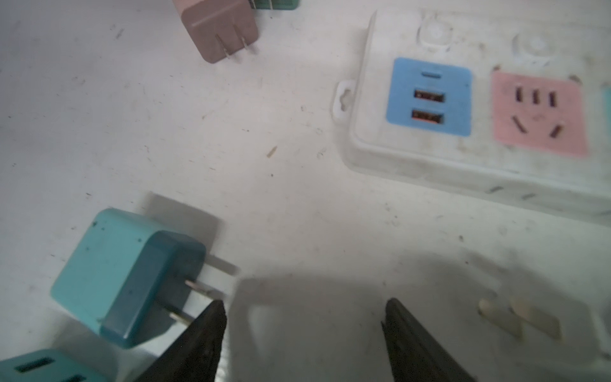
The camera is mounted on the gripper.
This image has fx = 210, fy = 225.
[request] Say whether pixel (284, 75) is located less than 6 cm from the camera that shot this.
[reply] No
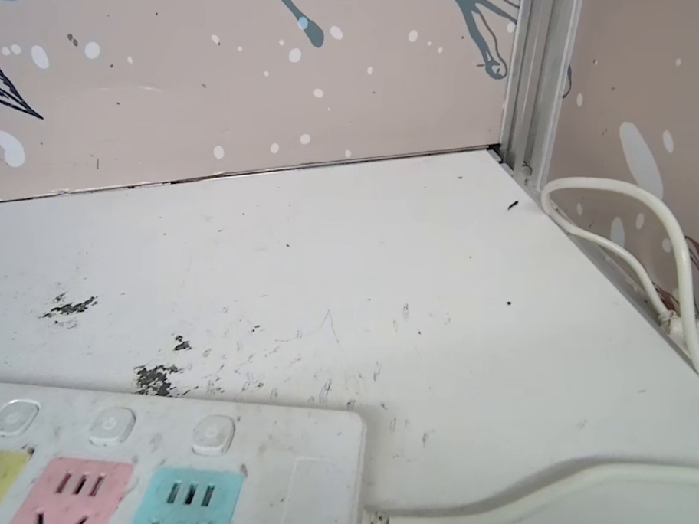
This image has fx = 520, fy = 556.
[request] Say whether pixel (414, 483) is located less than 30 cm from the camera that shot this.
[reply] Yes
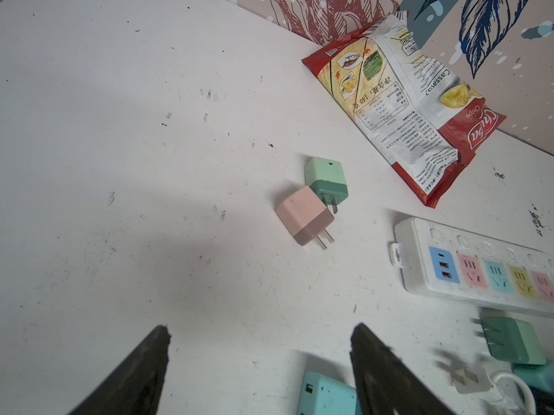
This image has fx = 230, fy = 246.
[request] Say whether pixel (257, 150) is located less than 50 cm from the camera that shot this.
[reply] Yes
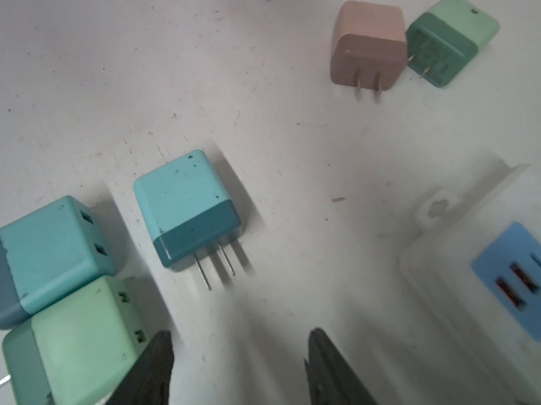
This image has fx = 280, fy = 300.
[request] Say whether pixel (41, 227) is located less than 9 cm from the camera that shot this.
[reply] No
